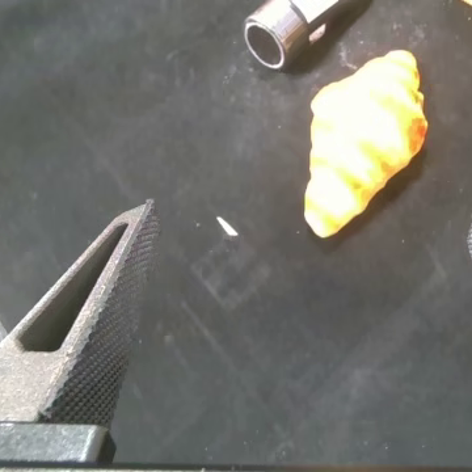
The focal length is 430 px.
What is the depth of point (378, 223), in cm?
31.2
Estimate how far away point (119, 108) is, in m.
0.391
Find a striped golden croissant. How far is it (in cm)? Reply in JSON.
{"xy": [369, 122], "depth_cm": 28.7}
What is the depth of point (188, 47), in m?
0.395
